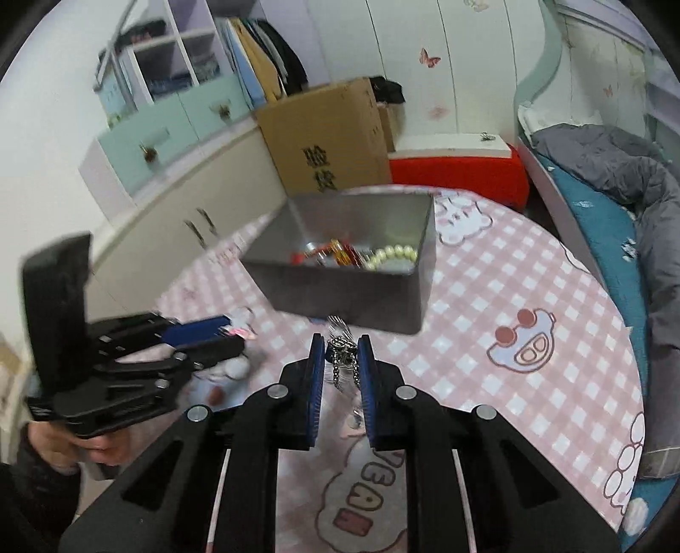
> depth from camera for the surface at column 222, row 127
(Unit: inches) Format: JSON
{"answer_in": 35.9}
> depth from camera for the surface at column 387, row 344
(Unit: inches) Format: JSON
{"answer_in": 7.5}
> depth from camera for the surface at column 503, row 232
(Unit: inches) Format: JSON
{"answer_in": 9.0}
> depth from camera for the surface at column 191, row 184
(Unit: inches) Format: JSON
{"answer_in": 29.3}
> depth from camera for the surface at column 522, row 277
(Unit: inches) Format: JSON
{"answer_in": 7.5}
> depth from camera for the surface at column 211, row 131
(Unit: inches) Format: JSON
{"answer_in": 34.3}
